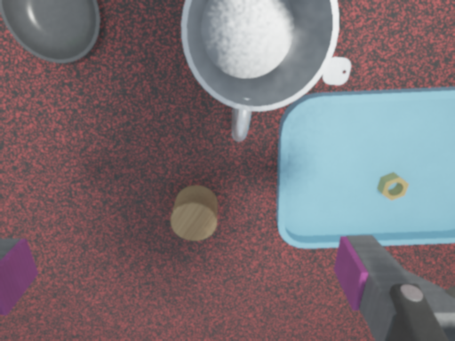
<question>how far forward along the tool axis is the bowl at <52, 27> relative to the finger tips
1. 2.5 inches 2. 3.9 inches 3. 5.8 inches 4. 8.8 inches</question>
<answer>4</answer>
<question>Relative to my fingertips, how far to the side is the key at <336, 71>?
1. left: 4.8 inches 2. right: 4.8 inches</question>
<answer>2</answer>
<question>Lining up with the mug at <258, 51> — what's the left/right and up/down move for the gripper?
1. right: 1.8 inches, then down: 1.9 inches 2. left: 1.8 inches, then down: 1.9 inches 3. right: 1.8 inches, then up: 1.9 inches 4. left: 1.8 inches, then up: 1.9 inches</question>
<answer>3</answer>
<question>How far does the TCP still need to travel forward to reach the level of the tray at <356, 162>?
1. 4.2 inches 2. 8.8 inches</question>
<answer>2</answer>
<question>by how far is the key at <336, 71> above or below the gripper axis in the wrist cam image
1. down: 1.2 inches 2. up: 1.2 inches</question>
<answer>2</answer>
